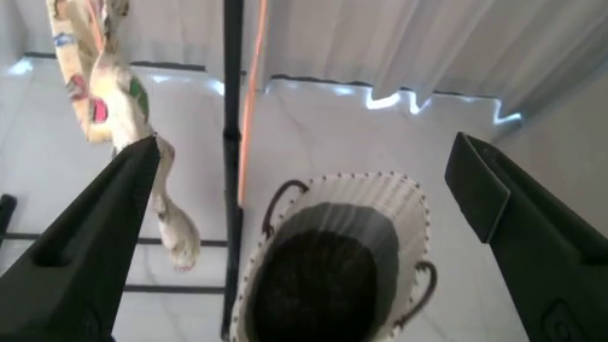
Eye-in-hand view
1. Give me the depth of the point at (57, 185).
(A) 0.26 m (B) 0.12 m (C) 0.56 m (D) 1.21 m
(D) 1.21 m
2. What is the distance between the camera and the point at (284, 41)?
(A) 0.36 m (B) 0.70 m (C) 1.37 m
(C) 1.37 m
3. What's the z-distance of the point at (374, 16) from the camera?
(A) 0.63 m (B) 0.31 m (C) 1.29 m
(C) 1.29 m
